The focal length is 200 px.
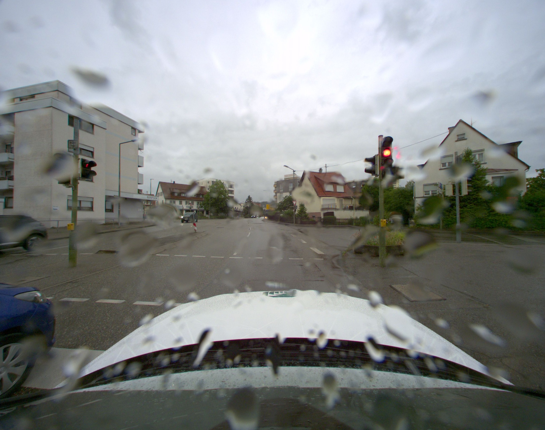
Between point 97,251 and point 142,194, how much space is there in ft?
87.4

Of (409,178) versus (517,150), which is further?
(409,178)

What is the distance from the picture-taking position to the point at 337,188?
3499cm

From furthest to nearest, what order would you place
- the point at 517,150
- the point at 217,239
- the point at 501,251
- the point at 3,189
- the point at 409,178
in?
the point at 409,178 > the point at 3,189 > the point at 517,150 > the point at 217,239 > the point at 501,251

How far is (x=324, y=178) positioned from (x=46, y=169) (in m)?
34.7

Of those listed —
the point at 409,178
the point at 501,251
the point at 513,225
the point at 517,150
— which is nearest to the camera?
the point at 501,251

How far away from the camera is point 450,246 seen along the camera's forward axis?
8302 mm

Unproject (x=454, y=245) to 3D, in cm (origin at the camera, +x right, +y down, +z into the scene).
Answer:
(732, 129, 837)

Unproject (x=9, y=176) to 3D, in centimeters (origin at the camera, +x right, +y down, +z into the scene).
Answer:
(-2716, -377, 2079)

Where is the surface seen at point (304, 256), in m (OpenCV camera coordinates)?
(1.01, 1.54, 7.42)

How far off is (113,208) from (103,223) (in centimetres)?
364

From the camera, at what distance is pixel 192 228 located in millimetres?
14583

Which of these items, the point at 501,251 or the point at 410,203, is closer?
the point at 501,251

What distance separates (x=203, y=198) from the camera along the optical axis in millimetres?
72458

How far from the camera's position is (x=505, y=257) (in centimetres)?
585

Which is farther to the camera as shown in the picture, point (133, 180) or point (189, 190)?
point (189, 190)

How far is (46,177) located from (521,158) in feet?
146

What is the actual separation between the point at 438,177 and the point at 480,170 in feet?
12.5

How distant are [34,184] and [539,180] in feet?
182

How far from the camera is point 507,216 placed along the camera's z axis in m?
16.8

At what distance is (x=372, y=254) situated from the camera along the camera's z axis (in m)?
6.72

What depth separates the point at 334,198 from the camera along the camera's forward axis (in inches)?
1329

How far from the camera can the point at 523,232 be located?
15.5 m
